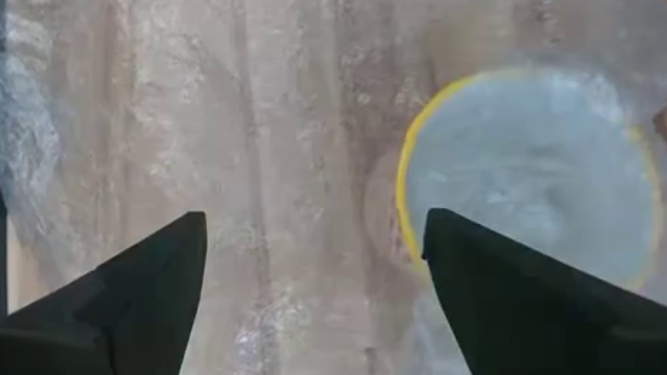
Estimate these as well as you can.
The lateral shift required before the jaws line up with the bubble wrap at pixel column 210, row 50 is 1.8in to the left.
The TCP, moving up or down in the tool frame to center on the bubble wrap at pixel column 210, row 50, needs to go 0.5in up.
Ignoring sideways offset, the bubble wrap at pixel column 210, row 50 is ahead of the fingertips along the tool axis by 7.1in.
